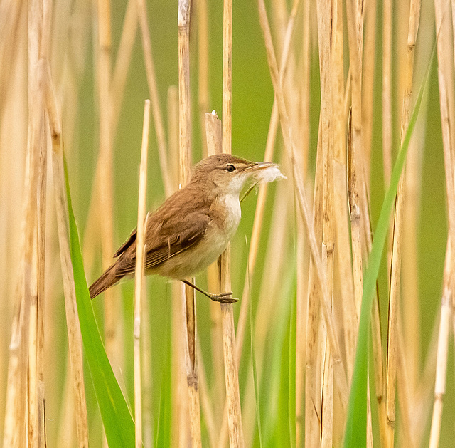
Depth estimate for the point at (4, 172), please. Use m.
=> About 0.567 meters.
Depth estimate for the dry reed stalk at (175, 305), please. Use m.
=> About 0.615 meters.
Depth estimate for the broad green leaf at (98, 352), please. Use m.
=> About 0.431 meters.
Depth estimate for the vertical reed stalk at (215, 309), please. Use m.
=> About 0.586 meters.
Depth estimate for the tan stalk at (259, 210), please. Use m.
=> About 0.545 meters.
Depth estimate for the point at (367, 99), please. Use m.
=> About 0.530 meters.
